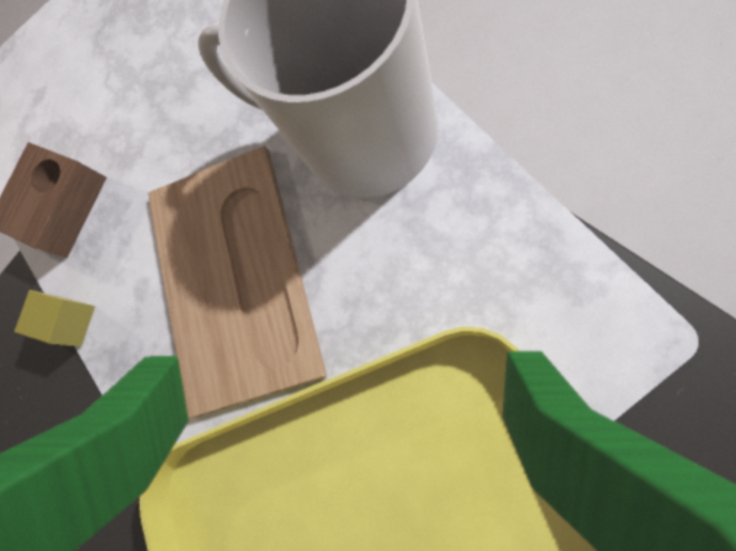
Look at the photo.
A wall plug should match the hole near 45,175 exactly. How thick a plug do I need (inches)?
1
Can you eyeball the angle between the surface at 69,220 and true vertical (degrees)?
0
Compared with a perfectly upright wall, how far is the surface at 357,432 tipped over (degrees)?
90
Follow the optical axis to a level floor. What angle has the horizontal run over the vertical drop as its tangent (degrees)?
18
